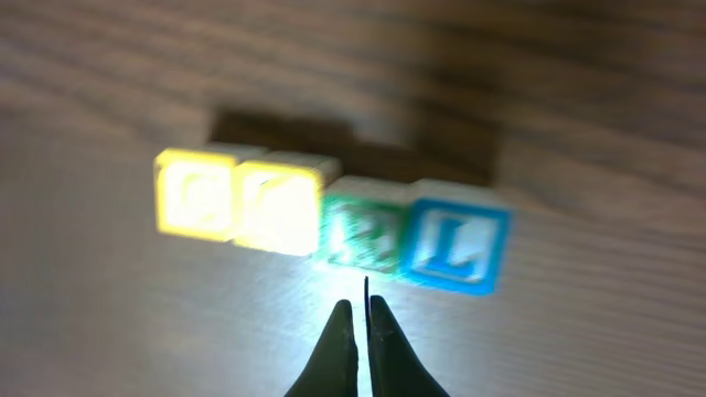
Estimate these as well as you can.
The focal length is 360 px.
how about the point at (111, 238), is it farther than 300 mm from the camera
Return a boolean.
false

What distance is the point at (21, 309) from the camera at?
199 mm

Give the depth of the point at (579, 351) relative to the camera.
146 mm

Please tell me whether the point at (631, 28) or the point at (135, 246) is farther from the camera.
the point at (135, 246)

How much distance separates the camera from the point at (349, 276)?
158 mm

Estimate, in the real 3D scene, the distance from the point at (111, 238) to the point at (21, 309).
80 mm

